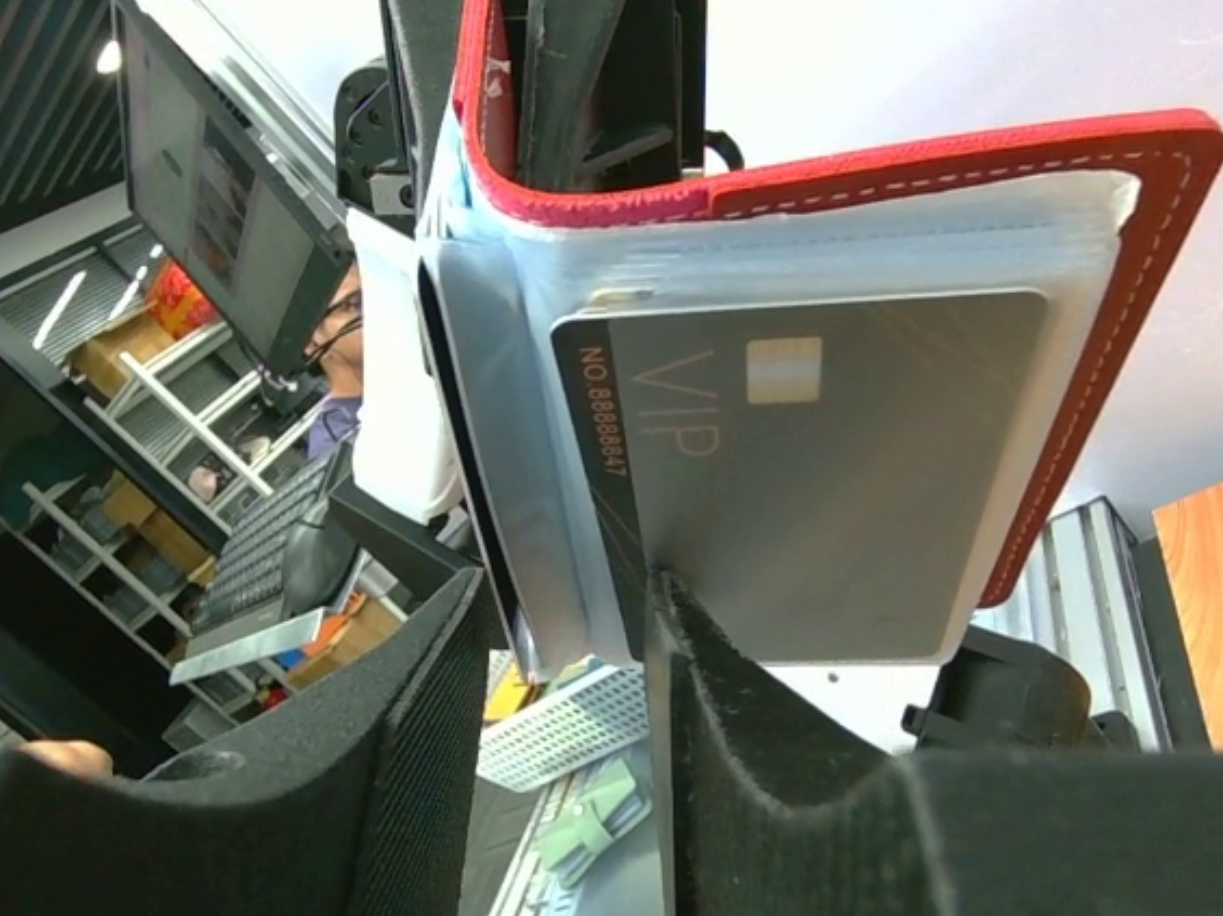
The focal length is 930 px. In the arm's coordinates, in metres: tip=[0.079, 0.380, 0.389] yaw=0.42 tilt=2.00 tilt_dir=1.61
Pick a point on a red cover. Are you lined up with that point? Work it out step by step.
Red cover: at (1165, 146)
Spot straight below the gripper: (569, 593)
Offset right in the image ≈ 0.091 m
Offset up in the image ≈ -0.037 m (measured in the arm's xy plane; from this camera angle, the point appears above the landing spot)
Image right, in the arm's axes = (cos(yaw), sin(yaw)) = (cos(0.42), sin(0.42)) = (0.913, 0.408)
Image up, in the arm's axes = (-sin(yaw), cos(yaw)) = (-0.408, 0.913)
Move = offset right × image right + offset up × image up = 0.091 × (0.913, 0.408) + (-0.037) × (-0.408, 0.913) = (0.098, 0.003) m
New position = tip + move = (0.079, 0.380) + (0.098, 0.003) = (0.177, 0.383) m
Length of the move = √(0.098² + 0.003²) = 0.098 m
Lined up (within 0.02 m)? 0.098 ≥ 0.02, so no
